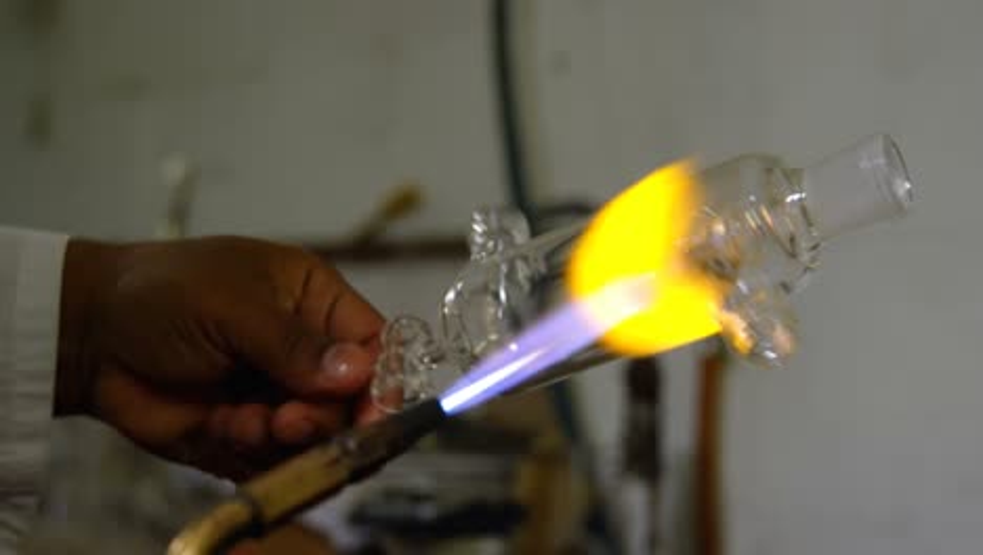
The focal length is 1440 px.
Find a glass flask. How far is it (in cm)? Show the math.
Position in the image: (721, 240)
Edge pixels: (385, 350), (910, 186)
Size in pixels = √((910 - 385)² + (350 - 186)²) = 550 px
Actual size ≈ 22.0 cm
Distance = focal length × actual size / size in pixels = 1440 × 22.0 / 550 = 57.6 cm
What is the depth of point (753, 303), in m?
0.55
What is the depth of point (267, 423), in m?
0.75
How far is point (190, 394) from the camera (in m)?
0.80
